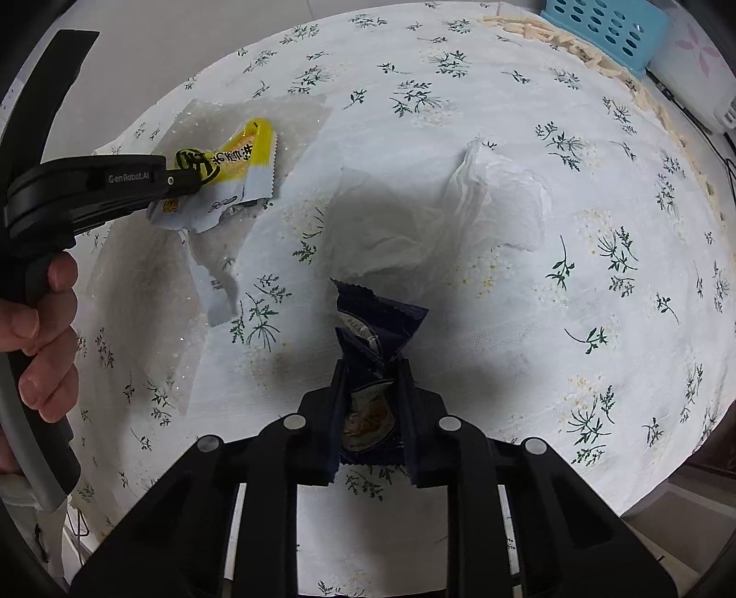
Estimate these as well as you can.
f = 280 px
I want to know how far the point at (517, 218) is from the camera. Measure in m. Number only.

0.122

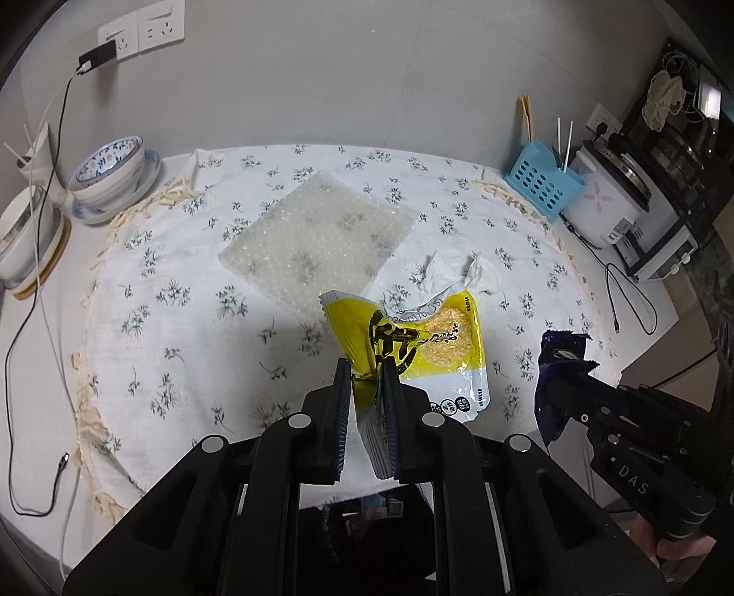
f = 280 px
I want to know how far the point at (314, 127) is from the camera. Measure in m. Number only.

0.447

